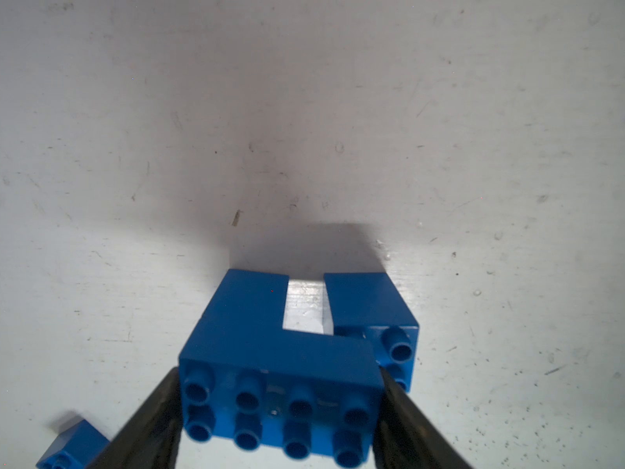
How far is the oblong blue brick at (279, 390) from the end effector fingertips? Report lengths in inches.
0.7in
